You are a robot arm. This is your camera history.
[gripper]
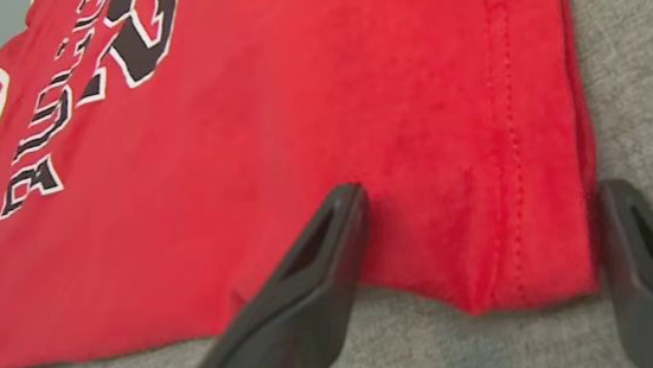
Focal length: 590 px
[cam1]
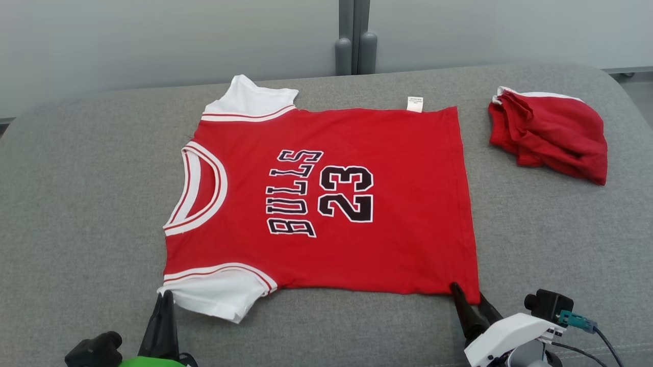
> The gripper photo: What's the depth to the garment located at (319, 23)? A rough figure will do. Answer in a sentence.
The garment located at (319, 23) sits about 146 millimetres away.
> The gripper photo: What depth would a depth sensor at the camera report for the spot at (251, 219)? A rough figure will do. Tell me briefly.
Around 150 millimetres.
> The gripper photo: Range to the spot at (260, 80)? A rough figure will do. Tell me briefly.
Depth: 160 millimetres.
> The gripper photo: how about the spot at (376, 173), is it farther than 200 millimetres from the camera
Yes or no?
No
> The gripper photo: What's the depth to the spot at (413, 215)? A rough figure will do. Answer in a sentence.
It's roughly 112 millimetres from the lens.
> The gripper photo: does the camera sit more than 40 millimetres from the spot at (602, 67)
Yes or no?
Yes
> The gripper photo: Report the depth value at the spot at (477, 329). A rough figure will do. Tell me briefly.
101 millimetres.
